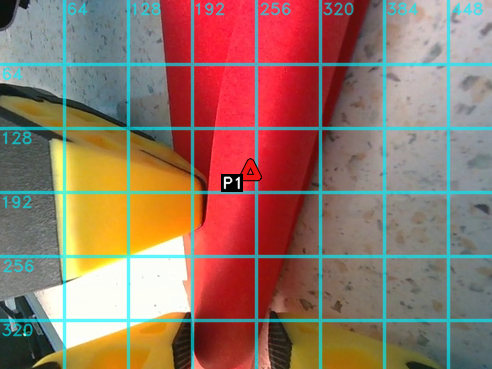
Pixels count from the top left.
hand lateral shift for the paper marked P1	4 mm to the right
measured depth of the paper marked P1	70 mm
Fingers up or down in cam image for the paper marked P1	up
